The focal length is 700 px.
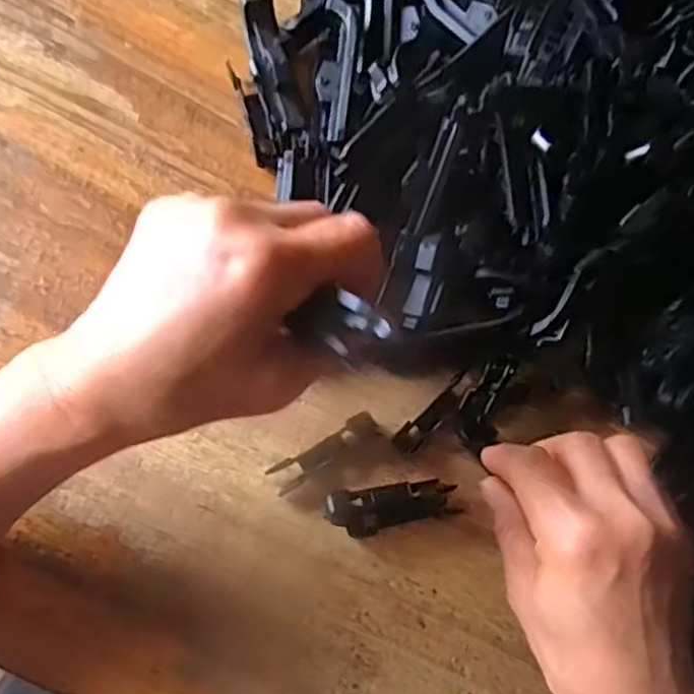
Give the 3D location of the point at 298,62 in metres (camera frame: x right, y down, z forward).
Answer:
(-0.025, -0.135, 0.368)

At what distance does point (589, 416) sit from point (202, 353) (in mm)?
212

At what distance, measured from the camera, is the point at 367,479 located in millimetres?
324

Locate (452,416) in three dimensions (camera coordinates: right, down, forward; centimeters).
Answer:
(4.9, 3.4, 33.2)

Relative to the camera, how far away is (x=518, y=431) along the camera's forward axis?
0.339 meters

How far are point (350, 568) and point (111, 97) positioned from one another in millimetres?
253

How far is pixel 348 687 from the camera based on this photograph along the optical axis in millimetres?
292

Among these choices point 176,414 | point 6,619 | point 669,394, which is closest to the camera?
point 176,414

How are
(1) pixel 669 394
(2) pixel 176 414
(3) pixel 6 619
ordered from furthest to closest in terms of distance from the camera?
(1) pixel 669 394 → (3) pixel 6 619 → (2) pixel 176 414

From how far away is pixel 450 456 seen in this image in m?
0.330

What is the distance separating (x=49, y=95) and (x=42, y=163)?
1.42 inches

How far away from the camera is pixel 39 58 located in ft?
1.169

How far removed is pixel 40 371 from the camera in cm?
23.1

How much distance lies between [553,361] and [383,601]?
13.9 cm

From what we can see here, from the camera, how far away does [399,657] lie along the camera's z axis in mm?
300

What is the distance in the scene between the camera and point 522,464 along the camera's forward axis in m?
0.287

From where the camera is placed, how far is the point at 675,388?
319 mm

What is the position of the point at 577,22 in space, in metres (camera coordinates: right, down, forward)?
(0.095, -0.131, 0.321)

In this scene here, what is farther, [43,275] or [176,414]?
[43,275]

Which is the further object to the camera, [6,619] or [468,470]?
[468,470]

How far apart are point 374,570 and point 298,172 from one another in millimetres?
186

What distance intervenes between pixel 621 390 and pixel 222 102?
0.783 ft

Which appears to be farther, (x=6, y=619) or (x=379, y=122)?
(x=379, y=122)
